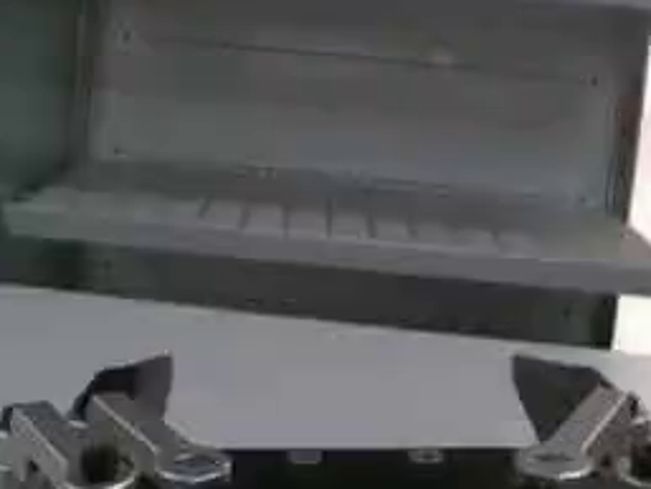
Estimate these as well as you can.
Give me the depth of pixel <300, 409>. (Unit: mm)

In camera coordinates, pixel <300, 409> has a depth of 467mm.

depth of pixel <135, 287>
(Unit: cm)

Measured from the camera, pixel <135, 287> is 143.7cm away.

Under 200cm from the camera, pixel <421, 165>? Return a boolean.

True

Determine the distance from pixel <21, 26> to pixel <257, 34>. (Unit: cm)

Measured point to point, pixel <21, 26> and pixel <257, 34> are 41.7cm apart.

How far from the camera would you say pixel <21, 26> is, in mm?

From the viewpoint of this photo, pixel <21, 26> is 1069mm away.

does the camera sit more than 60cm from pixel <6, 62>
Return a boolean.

True

